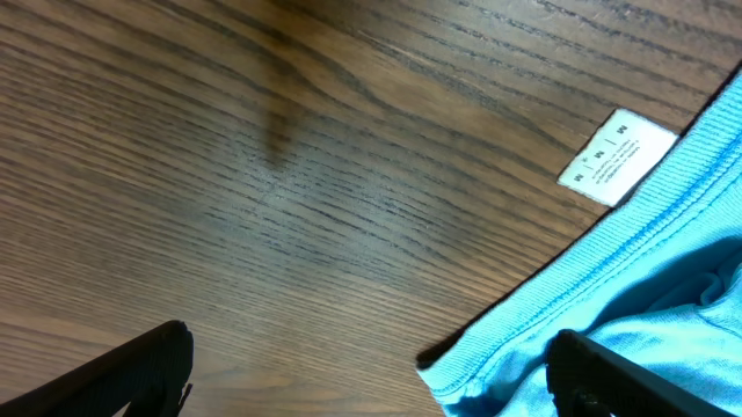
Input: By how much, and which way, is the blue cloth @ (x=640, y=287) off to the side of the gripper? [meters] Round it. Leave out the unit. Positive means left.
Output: -0.10
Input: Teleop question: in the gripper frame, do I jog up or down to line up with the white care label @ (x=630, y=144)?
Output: up
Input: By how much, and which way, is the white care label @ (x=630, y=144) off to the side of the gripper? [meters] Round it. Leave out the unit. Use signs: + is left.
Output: -0.08
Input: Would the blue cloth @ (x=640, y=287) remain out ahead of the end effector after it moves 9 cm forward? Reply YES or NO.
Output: NO
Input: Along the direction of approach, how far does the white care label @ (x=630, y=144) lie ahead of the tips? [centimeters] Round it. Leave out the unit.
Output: 4
